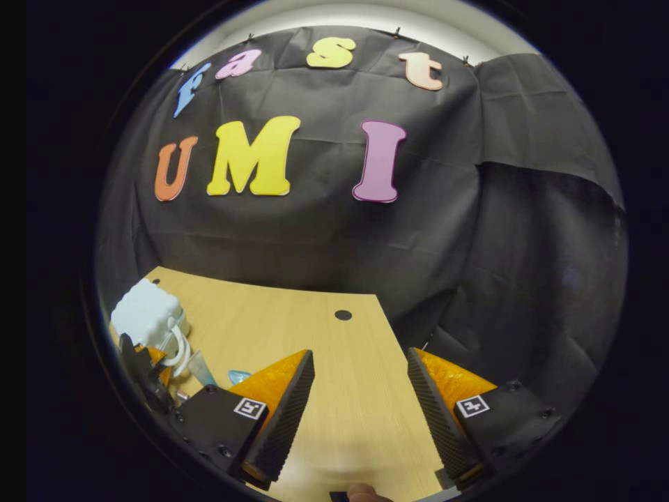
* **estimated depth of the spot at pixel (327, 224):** 71.8cm
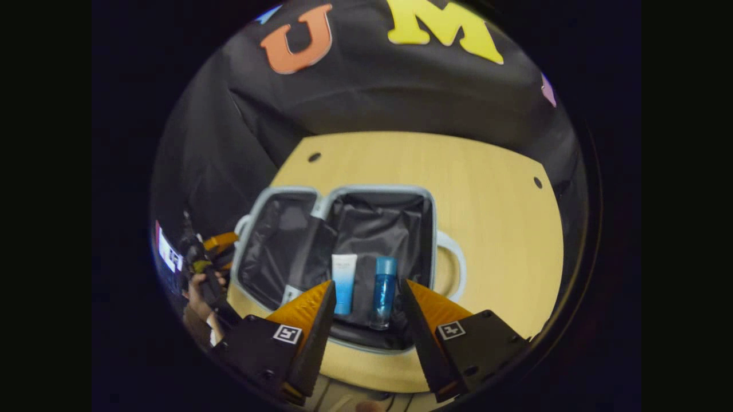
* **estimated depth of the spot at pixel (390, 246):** 33.8cm
